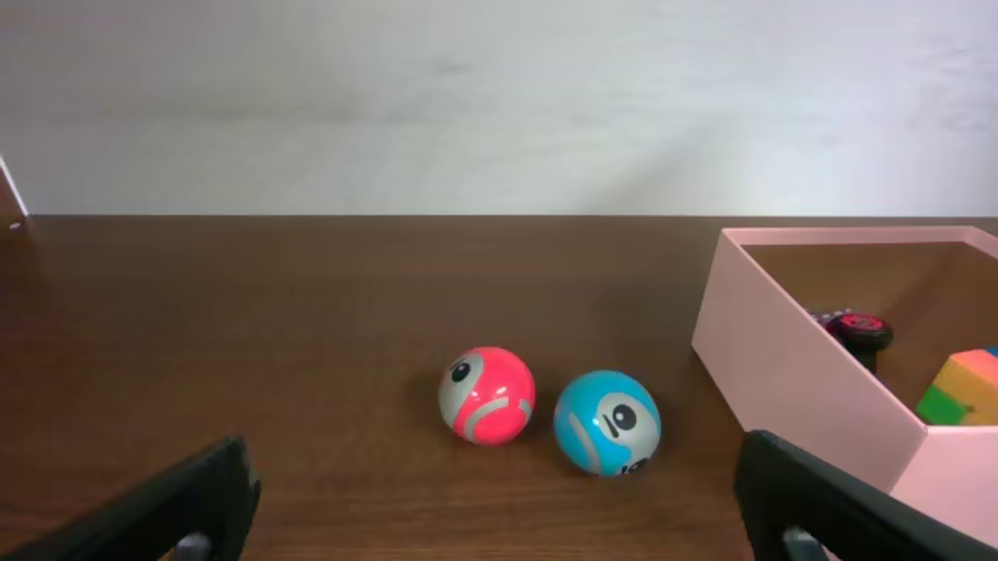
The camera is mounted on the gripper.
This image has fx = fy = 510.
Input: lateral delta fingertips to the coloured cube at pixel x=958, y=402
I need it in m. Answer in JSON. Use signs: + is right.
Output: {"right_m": 0.28}
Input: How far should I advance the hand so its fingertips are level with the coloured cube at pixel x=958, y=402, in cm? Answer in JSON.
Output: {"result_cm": 18}
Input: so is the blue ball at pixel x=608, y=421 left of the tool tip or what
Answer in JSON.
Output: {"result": false}
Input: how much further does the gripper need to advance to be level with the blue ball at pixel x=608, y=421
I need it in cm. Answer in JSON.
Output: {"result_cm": 14}
